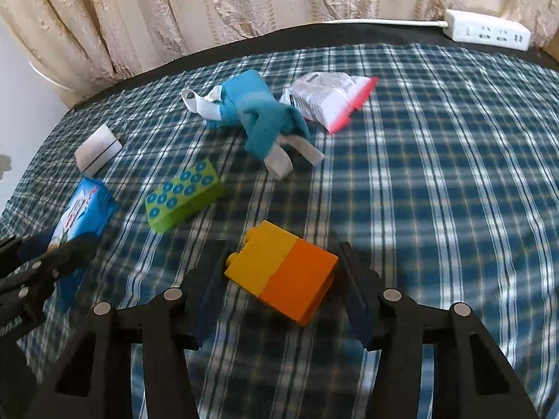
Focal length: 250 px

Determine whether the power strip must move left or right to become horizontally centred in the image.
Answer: left
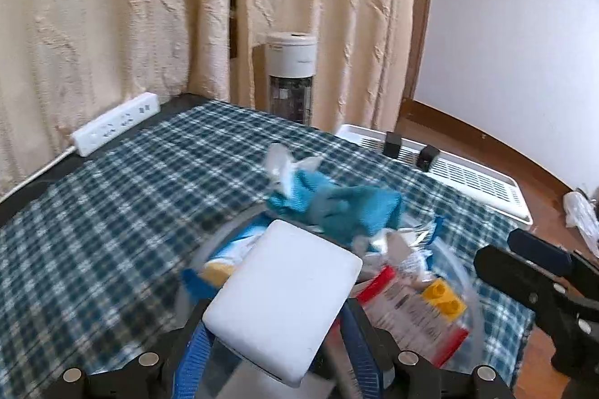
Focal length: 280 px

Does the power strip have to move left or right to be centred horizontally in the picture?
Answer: right
